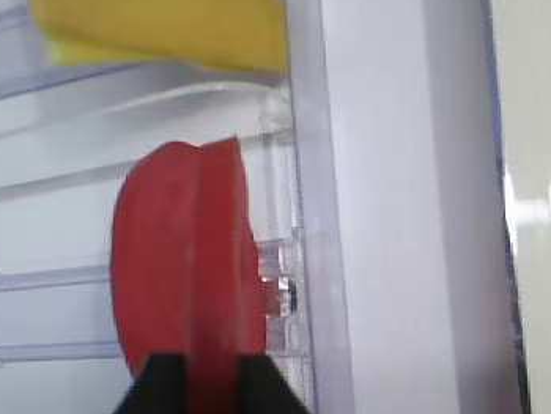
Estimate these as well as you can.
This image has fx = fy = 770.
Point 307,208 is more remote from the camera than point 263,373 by 151 mm.
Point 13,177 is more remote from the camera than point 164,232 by 113 mm.
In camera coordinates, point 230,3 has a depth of 237 mm.
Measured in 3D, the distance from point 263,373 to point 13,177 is 233 mm.
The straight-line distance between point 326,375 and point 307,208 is 55 mm.
